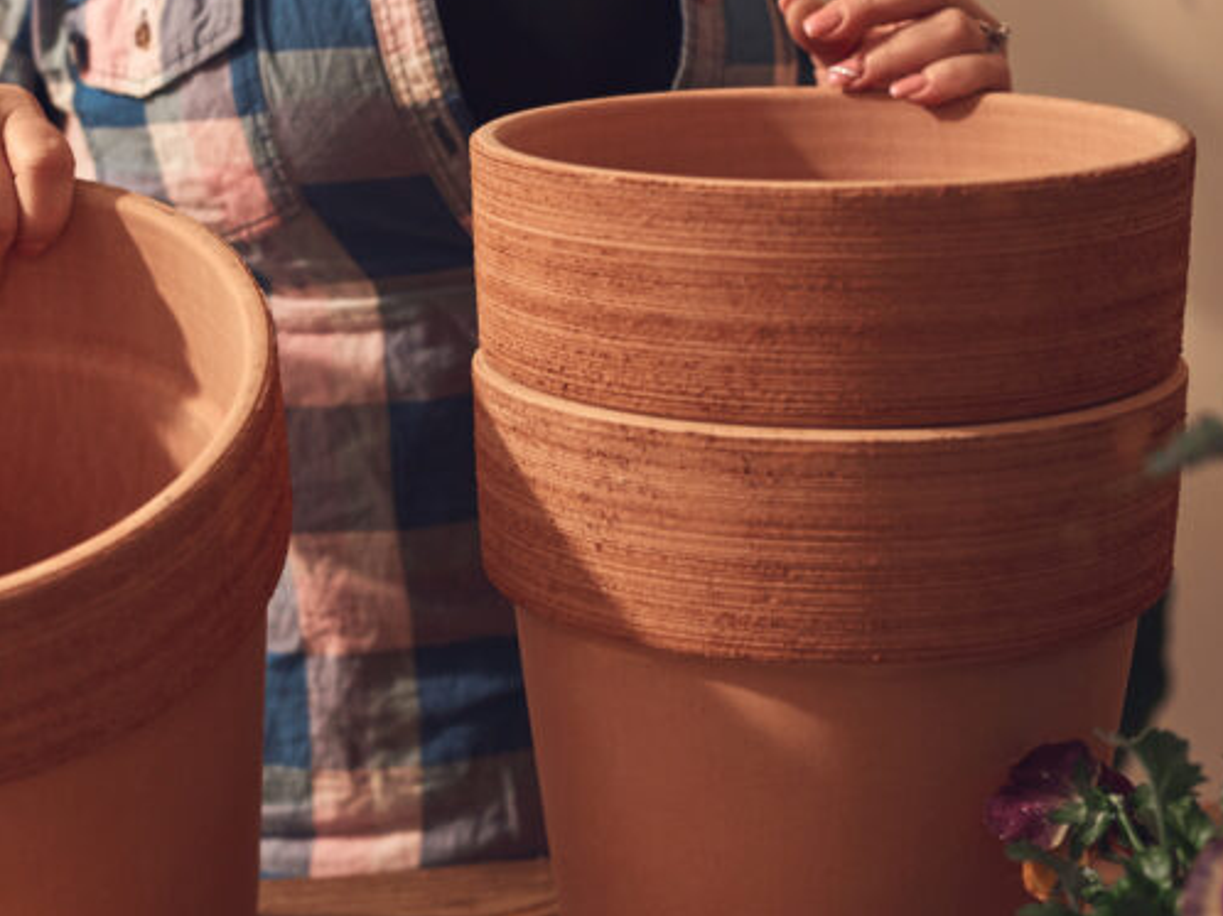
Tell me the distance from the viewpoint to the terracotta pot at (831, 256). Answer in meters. roughly 0.929 meters
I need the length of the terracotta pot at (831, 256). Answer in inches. roughly 10.3 inches
